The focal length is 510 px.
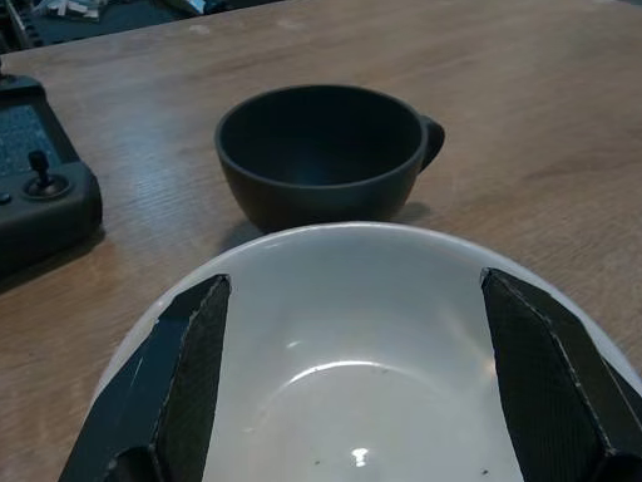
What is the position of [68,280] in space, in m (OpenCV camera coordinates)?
(-0.122, 0.019, 0.252)

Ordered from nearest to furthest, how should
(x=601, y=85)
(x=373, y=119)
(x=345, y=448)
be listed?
(x=345, y=448)
(x=373, y=119)
(x=601, y=85)

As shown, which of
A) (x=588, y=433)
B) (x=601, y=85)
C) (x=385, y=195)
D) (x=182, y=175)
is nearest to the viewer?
(x=588, y=433)

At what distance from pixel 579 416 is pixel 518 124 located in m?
0.33

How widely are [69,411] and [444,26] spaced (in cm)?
49.8

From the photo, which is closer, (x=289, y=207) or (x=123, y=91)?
(x=289, y=207)

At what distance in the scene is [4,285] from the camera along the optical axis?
0.25 m

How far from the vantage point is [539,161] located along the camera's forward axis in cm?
33.0

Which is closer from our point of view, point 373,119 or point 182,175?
point 373,119

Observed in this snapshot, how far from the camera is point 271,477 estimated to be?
0.560 feet

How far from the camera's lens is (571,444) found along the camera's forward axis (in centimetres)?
7.2

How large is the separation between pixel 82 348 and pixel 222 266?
0.253 feet

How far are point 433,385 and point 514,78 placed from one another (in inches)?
13.16

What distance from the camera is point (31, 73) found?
0.46m

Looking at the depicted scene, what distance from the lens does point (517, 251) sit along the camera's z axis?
10.35 inches

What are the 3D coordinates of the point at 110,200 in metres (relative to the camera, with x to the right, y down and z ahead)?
(-0.123, -0.024, 0.305)

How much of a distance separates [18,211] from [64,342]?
0.224ft

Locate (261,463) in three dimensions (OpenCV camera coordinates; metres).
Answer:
(-0.019, 0.073, 0.173)

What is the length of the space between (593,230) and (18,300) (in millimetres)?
288

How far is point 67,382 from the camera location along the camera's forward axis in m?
0.21

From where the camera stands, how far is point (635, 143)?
1.133 ft

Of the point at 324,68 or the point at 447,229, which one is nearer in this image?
the point at 447,229

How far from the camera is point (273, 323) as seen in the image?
20.0 cm
